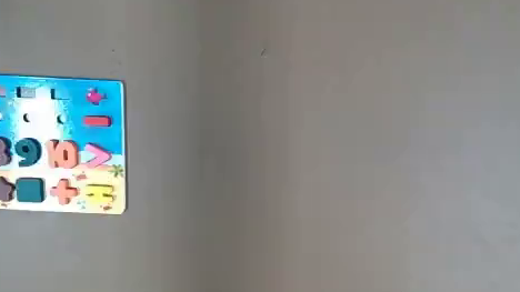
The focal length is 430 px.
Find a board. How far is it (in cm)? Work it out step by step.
Position in the image: (38, 141)
Endpoints: (33, 210), (39, 76)
Apparent span = sqrt((39 - 33)**2 + (210 - 76)**2) = 134 px
Real span ~ 18.0 cm
Depth = focal length * real span / apparent span = 430 * 18.0 / 134 = 57.8 cm
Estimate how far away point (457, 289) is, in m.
0.590
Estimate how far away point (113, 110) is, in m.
0.557
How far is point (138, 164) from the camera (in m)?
0.570
